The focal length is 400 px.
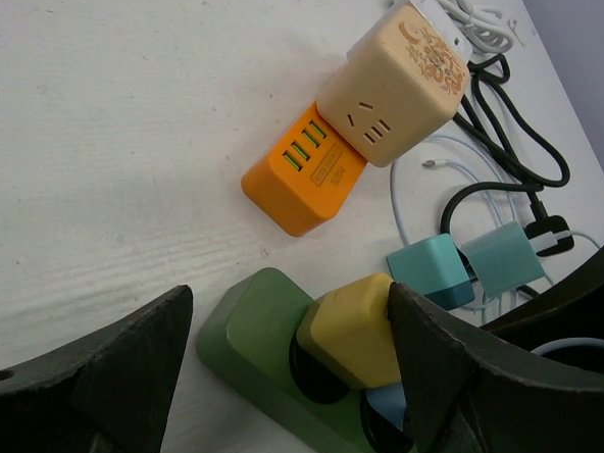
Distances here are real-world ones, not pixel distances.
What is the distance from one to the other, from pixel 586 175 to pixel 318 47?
44.6 centimetres

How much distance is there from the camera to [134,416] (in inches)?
3.87

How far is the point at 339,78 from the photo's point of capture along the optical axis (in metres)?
0.208

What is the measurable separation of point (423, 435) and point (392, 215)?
19.1 cm

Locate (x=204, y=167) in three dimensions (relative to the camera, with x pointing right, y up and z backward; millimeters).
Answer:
(-52, 31, -214)

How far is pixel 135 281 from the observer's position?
177mm

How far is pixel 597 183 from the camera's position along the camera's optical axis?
544mm

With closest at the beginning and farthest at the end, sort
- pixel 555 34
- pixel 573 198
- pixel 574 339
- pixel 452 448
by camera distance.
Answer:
pixel 452 448
pixel 574 339
pixel 573 198
pixel 555 34

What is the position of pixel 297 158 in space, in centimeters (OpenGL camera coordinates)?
(-0.2, 3.6, -21.1)

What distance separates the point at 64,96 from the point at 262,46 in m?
0.132

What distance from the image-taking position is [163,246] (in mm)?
189

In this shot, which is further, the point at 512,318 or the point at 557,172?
the point at 557,172

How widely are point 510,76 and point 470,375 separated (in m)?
0.526

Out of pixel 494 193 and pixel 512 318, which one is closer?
pixel 512 318

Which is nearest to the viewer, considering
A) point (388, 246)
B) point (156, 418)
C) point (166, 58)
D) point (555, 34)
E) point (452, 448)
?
point (452, 448)

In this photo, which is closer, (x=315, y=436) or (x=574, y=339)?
(x=574, y=339)

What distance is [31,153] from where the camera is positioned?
0.560ft

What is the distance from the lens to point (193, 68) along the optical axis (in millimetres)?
231

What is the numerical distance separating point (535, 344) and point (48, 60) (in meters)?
0.249

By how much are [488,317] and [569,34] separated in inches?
22.32

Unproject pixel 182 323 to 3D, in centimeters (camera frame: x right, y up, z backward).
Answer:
(-4.1, -3.3, -13.7)

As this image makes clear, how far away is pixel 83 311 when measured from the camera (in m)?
0.162

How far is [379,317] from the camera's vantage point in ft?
0.470
